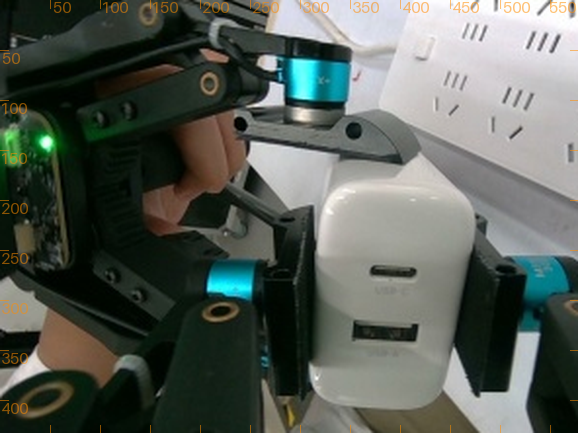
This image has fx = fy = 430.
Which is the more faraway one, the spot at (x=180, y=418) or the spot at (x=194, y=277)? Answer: the spot at (x=194, y=277)
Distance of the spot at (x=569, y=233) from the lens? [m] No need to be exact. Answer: 0.18 m
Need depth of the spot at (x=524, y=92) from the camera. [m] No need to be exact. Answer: 0.18 m
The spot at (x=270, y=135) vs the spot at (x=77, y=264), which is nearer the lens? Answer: the spot at (x=270, y=135)
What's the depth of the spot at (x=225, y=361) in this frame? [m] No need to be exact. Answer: 0.07 m
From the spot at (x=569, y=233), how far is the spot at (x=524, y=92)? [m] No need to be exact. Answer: 0.07 m
